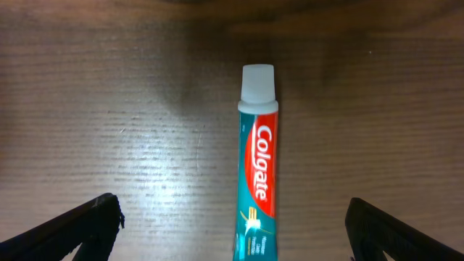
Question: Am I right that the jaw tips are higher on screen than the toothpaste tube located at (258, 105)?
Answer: no

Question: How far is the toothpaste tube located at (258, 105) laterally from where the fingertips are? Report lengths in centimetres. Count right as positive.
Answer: 1.5

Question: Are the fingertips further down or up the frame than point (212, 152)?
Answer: down

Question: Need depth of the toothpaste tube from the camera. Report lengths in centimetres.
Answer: 12.1

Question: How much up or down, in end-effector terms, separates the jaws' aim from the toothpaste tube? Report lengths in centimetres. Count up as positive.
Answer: 3.2

